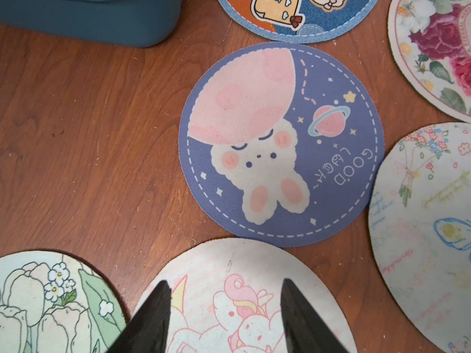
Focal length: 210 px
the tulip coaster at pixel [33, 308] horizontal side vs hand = left
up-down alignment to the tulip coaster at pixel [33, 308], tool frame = down: 7.8 cm
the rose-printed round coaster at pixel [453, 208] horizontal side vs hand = right
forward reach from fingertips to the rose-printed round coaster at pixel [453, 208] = 8.1 cm
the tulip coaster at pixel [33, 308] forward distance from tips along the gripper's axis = 4.2 cm
